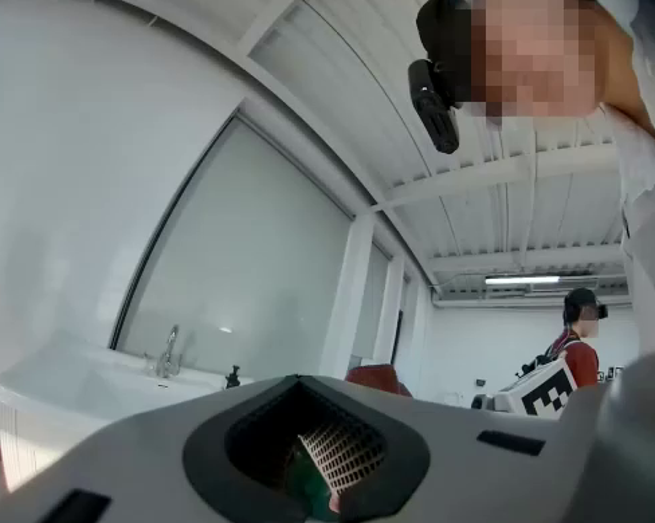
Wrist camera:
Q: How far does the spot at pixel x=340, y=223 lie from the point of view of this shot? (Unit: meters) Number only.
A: 2.21
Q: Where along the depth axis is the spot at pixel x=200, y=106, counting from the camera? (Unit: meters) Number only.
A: 0.96
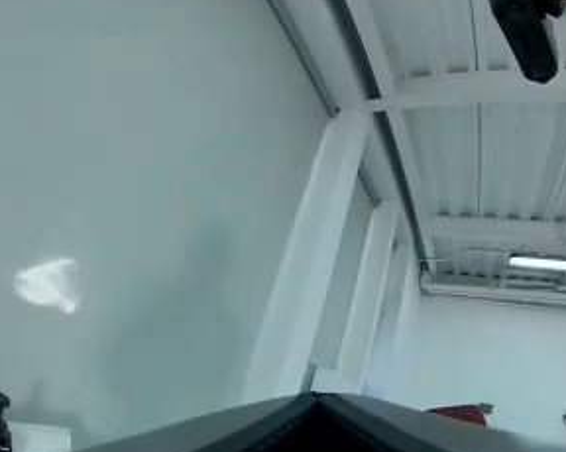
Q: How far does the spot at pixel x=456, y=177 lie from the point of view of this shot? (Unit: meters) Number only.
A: 2.44
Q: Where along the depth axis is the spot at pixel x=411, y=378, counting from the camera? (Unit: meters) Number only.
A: 3.56
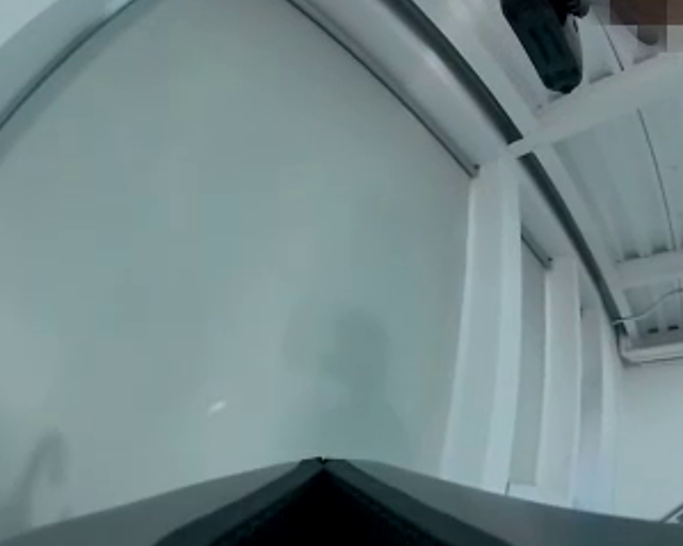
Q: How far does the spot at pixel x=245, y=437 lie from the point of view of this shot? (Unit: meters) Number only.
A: 0.69
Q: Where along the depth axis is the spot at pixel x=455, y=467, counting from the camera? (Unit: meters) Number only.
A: 1.13
